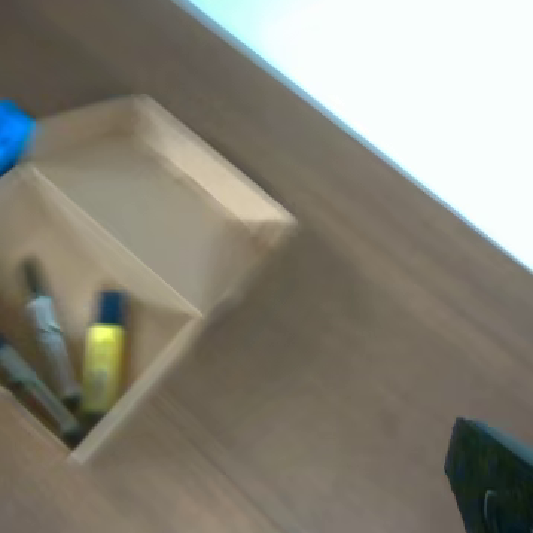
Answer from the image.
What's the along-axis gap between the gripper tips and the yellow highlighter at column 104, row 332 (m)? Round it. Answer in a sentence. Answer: Along the tool axis, the yellow highlighter at column 104, row 332 sits beyond the tool tip by 0.30 m.
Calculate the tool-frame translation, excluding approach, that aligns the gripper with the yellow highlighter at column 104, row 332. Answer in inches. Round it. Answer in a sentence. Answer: The alignment correction needed for the yellow highlighter at column 104, row 332 in the tool frame is 4 in left and 6 in down.
